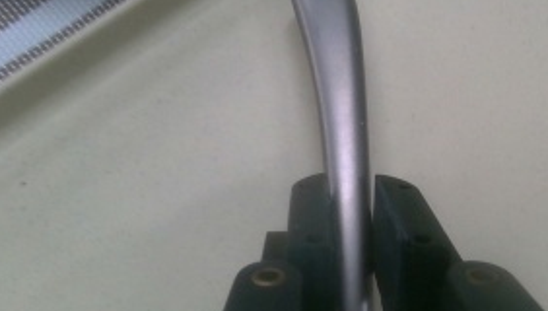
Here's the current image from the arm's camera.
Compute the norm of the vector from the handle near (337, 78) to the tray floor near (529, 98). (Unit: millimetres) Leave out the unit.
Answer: 79
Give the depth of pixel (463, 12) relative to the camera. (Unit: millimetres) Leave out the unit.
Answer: 143
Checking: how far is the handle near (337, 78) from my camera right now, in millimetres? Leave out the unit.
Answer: 97
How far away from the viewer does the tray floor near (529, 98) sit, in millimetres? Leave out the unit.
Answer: 134
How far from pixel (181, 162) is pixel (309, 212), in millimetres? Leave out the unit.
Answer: 53
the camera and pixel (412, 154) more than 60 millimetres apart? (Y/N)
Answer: Y
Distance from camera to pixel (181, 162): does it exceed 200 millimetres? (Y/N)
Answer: N
